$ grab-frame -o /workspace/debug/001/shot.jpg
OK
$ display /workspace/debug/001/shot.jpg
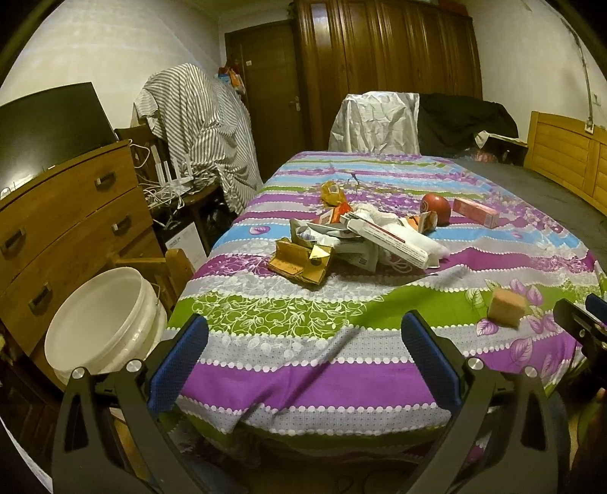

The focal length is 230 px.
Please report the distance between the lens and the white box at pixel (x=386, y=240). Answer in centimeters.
~28.1 cm.

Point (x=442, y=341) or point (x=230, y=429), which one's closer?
Point (x=442, y=341).

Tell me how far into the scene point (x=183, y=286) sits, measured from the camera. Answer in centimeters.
~38.1 cm.

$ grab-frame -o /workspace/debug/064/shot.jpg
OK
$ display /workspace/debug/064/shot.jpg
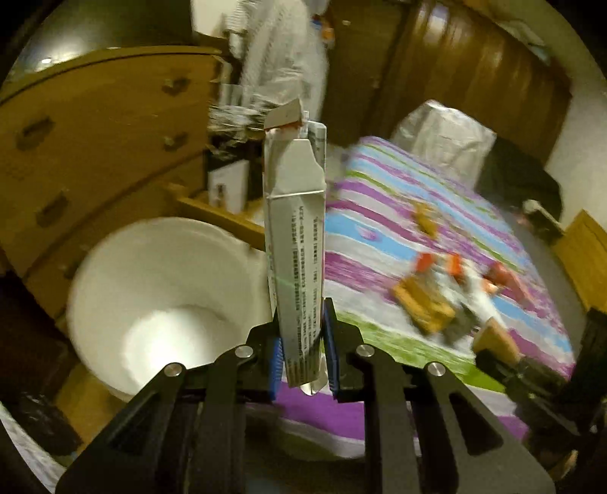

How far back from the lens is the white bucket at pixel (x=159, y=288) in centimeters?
~33.9 cm.

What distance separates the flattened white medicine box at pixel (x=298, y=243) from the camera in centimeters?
~7.0 cm.

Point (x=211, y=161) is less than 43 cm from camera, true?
No.

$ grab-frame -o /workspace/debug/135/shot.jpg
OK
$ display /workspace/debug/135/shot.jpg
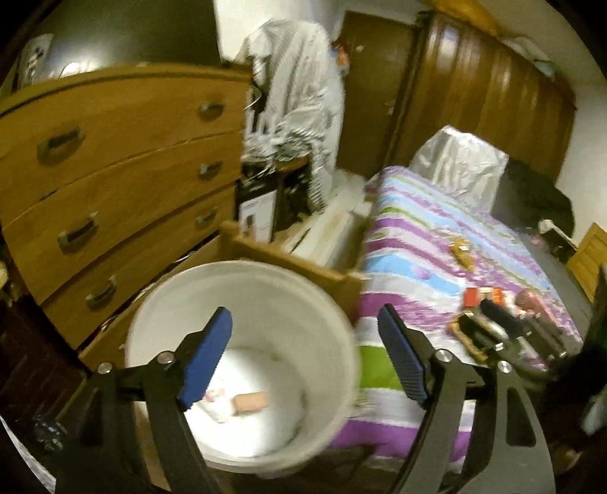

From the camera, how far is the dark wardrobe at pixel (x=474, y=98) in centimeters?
~137.0 cm.

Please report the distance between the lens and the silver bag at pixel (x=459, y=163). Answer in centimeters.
~137.1 cm.

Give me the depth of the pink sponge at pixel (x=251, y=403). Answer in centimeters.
~29.5 cm.

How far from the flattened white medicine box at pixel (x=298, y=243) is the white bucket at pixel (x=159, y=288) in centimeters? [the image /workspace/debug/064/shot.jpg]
~37.2 cm.

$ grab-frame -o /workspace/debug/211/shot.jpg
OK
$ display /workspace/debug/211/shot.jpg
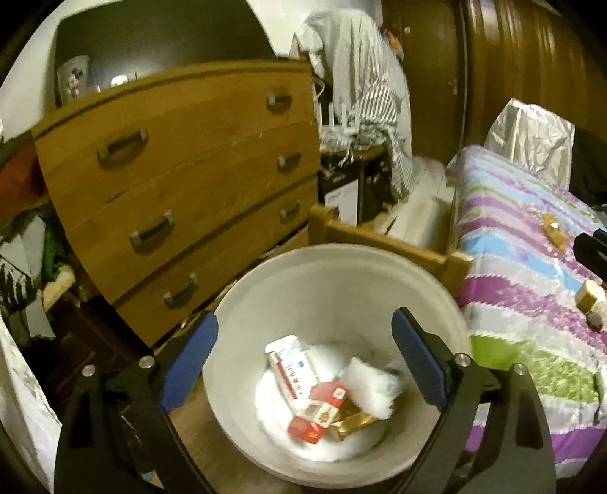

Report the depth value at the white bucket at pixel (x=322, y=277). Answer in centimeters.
~29.6 cm.

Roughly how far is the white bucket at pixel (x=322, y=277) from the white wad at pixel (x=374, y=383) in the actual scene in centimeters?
~15.3 cm.

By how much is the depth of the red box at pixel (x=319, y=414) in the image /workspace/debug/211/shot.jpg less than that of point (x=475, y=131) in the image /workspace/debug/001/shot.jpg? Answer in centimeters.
104.8 cm.

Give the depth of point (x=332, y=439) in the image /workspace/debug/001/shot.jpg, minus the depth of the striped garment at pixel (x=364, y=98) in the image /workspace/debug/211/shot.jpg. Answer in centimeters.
-91.2 cm.

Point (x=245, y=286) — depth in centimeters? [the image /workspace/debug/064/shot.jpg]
~27.8 cm.

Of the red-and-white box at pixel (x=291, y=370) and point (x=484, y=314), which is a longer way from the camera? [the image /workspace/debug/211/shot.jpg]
The red-and-white box at pixel (x=291, y=370).

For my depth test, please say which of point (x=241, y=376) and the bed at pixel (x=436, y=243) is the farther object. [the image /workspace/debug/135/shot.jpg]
The bed at pixel (x=436, y=243).

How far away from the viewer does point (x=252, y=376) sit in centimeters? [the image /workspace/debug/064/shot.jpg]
~6.8 cm.

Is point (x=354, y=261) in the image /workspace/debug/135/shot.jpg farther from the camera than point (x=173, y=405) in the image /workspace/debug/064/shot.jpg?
Yes.

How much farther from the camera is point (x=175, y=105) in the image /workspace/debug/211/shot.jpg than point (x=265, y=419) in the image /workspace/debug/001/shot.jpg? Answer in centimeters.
17.2 cm.

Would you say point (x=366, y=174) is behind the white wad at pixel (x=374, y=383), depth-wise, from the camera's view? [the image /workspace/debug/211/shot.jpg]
Yes.

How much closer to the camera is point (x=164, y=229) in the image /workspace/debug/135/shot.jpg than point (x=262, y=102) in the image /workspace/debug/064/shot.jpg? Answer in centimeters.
51.1 cm.

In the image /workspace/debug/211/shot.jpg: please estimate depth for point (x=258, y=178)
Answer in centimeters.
~60.3 cm.

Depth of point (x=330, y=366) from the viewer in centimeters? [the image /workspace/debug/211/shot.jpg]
~33.1 cm.

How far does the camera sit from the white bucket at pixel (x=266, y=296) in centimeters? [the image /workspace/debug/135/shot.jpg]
~31.9 cm.

